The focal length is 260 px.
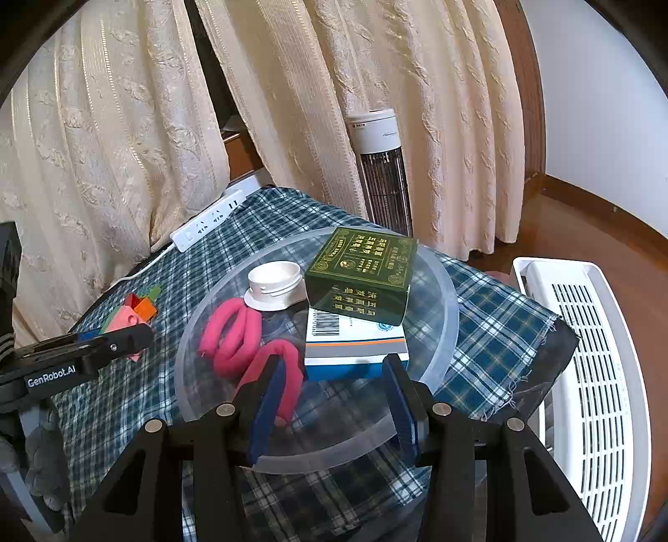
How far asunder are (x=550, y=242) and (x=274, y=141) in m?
1.635

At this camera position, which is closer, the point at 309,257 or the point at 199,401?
the point at 199,401

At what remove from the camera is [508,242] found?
3.878ft

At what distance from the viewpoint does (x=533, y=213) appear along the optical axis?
1418mm

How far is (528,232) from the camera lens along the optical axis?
128.5 cm

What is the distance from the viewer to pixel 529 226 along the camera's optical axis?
4.345ft

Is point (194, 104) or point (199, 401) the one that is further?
point (194, 104)

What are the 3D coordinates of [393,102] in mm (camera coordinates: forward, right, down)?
(621, 179, -591)

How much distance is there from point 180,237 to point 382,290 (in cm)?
46.8

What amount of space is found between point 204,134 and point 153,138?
6.27 inches

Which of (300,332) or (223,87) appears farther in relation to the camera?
(223,87)

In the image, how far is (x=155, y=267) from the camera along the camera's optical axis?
45.8cm

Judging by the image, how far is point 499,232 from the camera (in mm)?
1165

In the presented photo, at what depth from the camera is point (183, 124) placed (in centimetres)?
33.2

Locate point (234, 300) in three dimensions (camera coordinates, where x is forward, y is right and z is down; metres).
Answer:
(0.236, -0.098, 0.007)

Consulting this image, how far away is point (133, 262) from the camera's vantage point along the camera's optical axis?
48.0 centimetres

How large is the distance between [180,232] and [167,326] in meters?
0.251
